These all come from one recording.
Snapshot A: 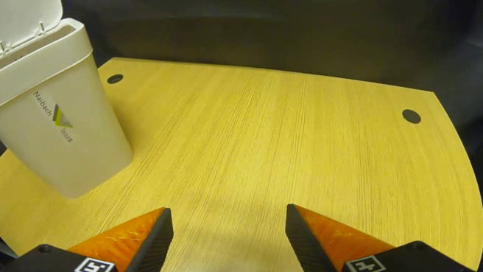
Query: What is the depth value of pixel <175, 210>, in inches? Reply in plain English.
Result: I'd estimate 13.1 inches.
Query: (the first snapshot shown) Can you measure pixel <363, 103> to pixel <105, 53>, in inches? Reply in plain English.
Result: My estimate is 31.3 inches.
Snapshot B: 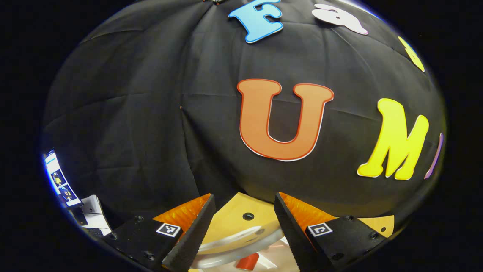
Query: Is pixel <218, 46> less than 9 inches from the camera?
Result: Nope.
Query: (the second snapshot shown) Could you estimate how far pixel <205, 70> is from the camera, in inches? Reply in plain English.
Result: That's 18.9 inches.
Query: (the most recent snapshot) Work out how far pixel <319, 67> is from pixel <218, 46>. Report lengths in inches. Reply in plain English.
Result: Approximately 15.6 inches.
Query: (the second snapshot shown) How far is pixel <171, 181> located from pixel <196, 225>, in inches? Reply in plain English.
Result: roughly 24.5 inches
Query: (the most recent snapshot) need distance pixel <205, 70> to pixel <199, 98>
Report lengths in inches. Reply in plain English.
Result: Somewhere around 5.4 inches.
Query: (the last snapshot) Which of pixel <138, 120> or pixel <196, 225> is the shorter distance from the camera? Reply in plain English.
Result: It's pixel <196, 225>.
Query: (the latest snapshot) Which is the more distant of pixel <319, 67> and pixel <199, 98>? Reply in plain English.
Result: I think pixel <199, 98>.
